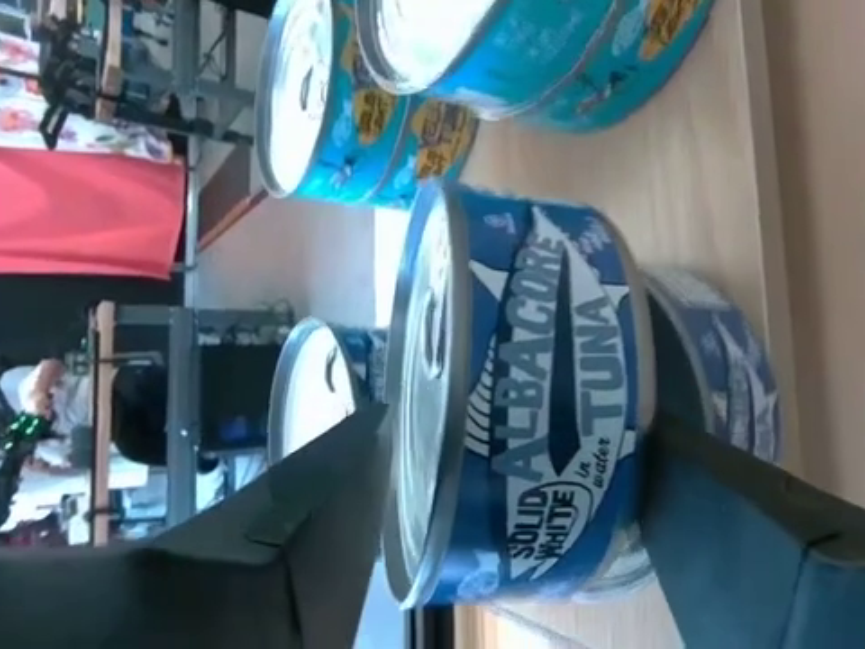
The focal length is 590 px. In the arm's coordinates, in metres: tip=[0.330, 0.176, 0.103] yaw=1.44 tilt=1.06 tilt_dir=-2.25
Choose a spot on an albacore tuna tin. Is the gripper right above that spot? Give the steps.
Albacore tuna tin: at (514, 406)
Going straight down, the gripper lands at: (513, 431)
Offset right in the picture ≈ 0.022 m
Offset up in the picture ≈ 0.005 m
Picture right, in the arm's axes = (cos(yaw), sin(yaw)) = (cos(1.44), sin(1.44)) = (0.130, 0.991)
Picture up, in the arm's axes = (-sin(yaw), cos(yaw)) = (-0.991, 0.130)
Move = offset right × picture right + offset up × picture up = 0.022 × (0.130, 0.991) + 0.005 × (-0.991, 0.130) = (-0.002, 0.022) m
Target = tip + move = (0.330, 0.176) + (-0.002, 0.022) = (0.328, 0.198) m
Distance to move = √((-0.002)² + 0.022²) = 0.022 m
Lined up (within 0.02 m)? 0.022 ≥ 0.02, so no
